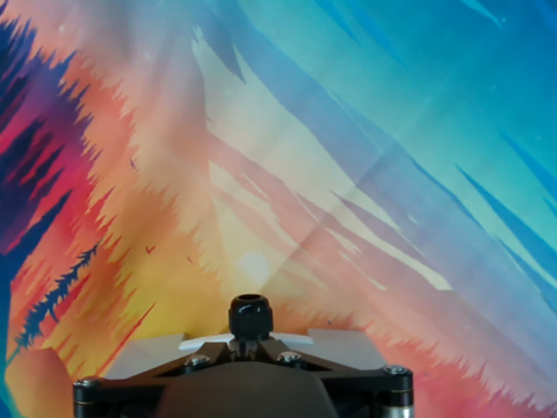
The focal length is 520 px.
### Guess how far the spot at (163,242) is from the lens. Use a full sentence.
The spot at (163,242) is at a depth of 34.8 centimetres.

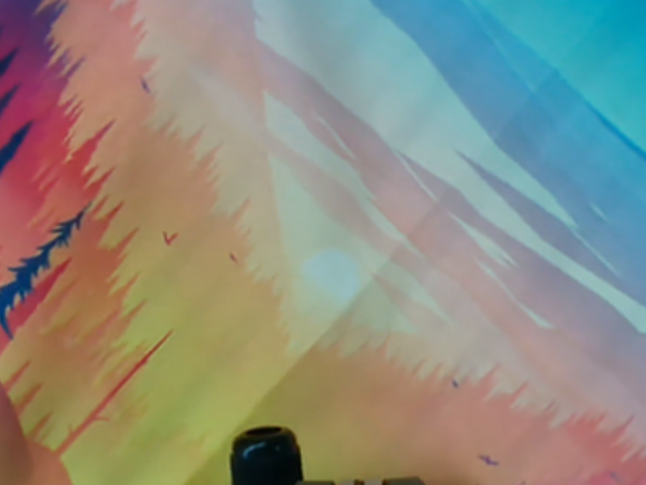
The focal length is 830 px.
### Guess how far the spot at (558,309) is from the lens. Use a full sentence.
The spot at (558,309) is at a depth of 33.2 centimetres.

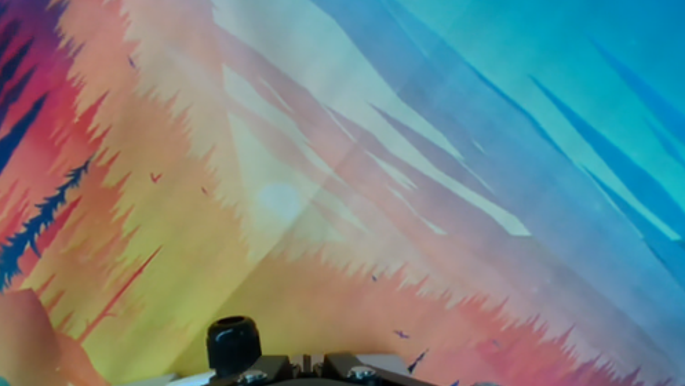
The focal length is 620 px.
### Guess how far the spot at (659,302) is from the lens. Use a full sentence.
The spot at (659,302) is at a depth of 34.5 centimetres.

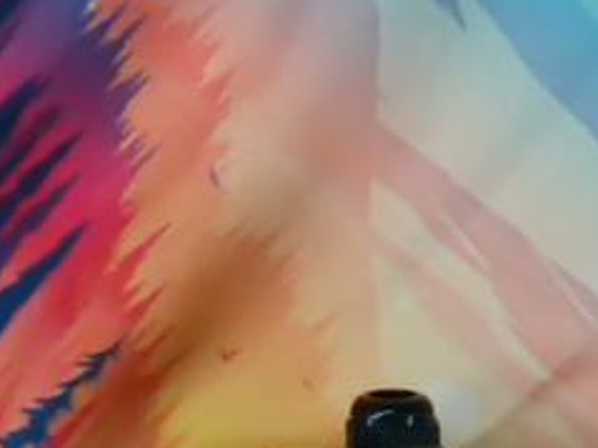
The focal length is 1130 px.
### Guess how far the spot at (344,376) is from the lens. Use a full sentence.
The spot at (344,376) is at a depth of 36.0 centimetres.

